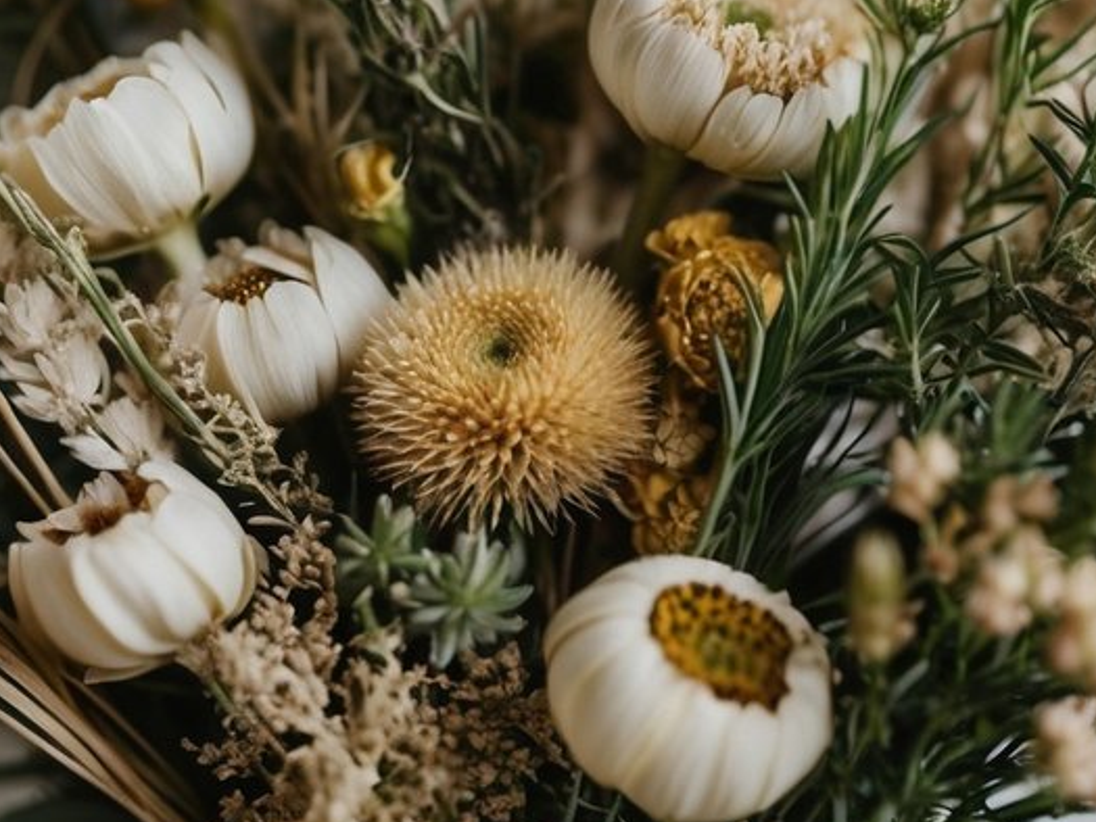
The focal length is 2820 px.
From the image, the width of the white flower at pixel (687, 687) is estimated at 41 mm.
In reality, the golden spiky flower at pixel (506, 389) is 44 mm wide.
Seen from the camera, the white flower at pixel (687, 687) lies at a depth of 384 mm.
